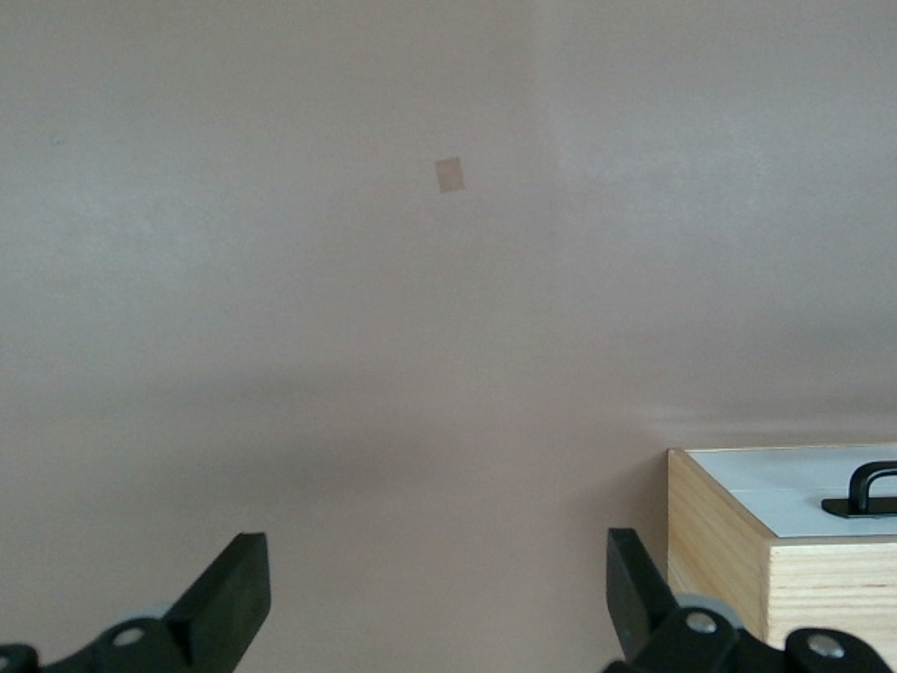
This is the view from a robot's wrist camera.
Moving straight along its axis, the tool tip reaches the level of the handle after nine inches.
In the photo, the handle is found to the right of the gripper.
